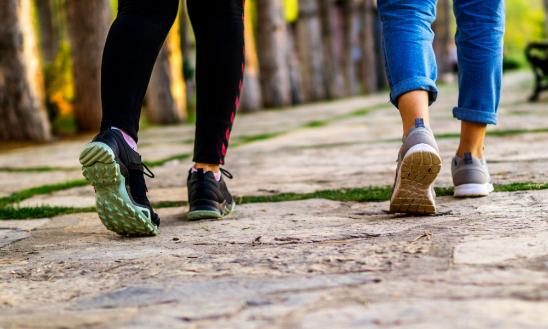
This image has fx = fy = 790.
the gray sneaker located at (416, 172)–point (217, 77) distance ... 0.45 meters
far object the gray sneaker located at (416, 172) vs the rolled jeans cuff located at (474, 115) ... the rolled jeans cuff
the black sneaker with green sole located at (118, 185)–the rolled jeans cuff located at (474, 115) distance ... 0.77 meters
